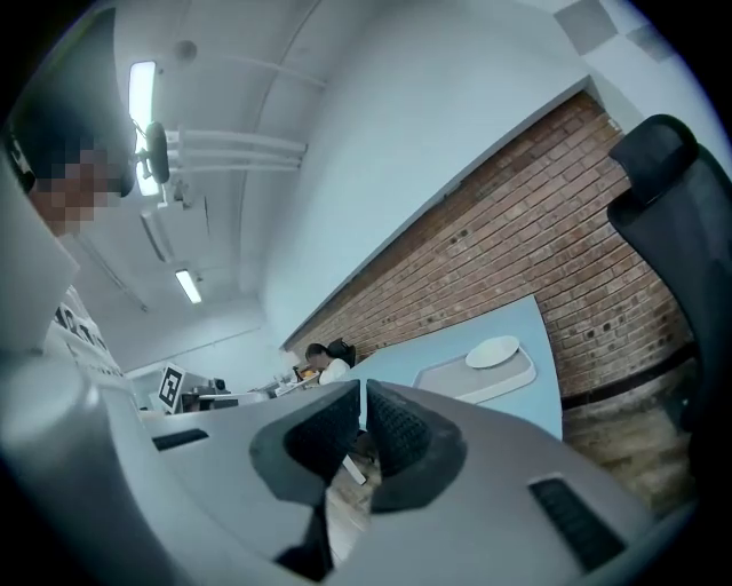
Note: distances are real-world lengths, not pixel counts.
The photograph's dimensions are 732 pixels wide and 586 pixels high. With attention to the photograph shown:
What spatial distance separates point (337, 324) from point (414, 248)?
1.23m

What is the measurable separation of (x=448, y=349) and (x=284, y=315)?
279.5 cm

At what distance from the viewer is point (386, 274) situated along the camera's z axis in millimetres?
1279

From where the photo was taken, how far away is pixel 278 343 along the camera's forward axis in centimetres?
374.3

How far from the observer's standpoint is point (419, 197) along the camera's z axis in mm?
820

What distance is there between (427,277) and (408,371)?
1.981 feet

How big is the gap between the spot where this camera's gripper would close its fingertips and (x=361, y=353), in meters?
1.72

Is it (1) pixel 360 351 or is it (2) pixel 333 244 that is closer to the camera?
(2) pixel 333 244

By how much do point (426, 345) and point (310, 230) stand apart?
56.94 inches

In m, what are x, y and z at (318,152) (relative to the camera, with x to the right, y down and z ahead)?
(-0.418, -1.270, 1.247)

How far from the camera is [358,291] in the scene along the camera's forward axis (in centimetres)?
153.8

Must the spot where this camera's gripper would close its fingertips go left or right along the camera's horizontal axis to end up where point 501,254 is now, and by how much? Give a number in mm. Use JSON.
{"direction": "right", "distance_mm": 685}

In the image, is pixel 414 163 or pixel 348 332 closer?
pixel 414 163

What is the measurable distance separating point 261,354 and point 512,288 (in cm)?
453.8

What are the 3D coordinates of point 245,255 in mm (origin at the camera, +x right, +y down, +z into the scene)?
(-2239, -753, 2802)

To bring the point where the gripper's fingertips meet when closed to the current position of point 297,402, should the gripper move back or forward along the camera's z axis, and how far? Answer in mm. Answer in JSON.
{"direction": "back", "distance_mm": 31}

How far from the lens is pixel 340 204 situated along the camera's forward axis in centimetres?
123.5

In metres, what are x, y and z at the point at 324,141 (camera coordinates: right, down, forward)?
(-0.354, -1.322, 1.166)

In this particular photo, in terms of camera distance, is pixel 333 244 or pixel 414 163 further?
pixel 333 244

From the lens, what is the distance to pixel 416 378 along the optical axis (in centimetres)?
51.9

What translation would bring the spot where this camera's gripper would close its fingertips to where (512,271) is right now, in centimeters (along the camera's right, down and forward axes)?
(73.5, -17.4, 59.5)

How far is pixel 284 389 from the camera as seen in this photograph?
5.375ft

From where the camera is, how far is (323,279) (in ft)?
5.45

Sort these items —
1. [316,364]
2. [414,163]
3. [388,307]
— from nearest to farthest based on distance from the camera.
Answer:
[414,163] < [388,307] < [316,364]

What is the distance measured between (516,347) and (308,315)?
2.08 meters

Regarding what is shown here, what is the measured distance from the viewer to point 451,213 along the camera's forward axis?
847 mm

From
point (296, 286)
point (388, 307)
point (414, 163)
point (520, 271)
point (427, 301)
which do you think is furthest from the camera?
point (296, 286)
